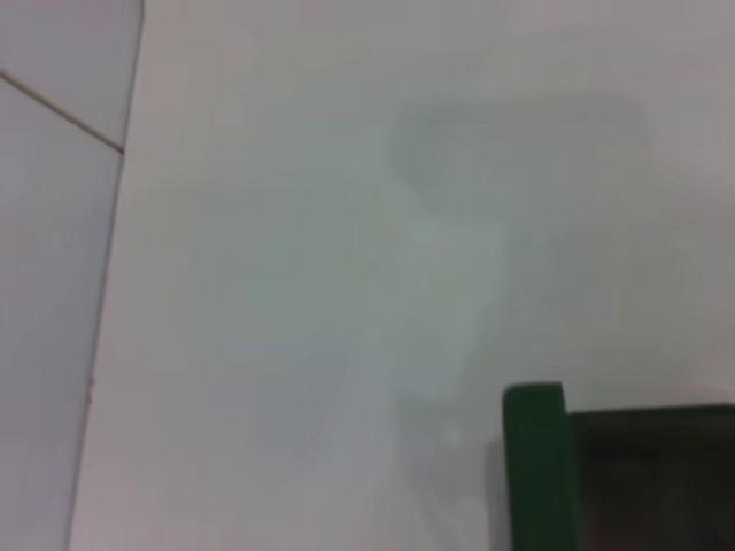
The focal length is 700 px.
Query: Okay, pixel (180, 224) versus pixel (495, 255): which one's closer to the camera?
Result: Pixel (495, 255)
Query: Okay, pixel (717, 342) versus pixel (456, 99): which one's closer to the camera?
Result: Pixel (717, 342)
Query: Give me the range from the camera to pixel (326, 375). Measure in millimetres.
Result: Roughly 310 millimeters
